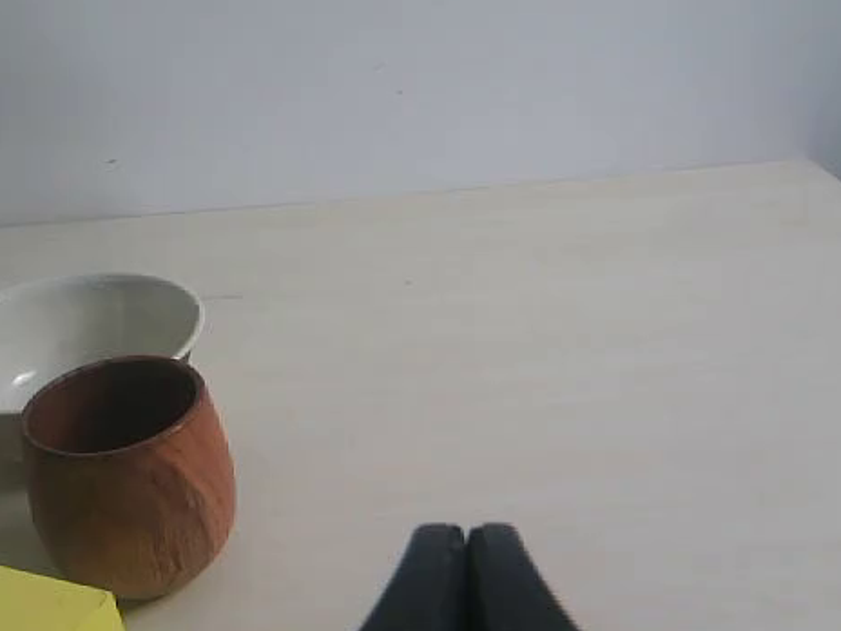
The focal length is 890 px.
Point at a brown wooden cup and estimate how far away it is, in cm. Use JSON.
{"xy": [127, 457], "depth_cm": 31.1}
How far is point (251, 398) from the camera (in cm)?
47.2
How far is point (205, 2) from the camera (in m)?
0.621
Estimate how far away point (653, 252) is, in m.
0.599
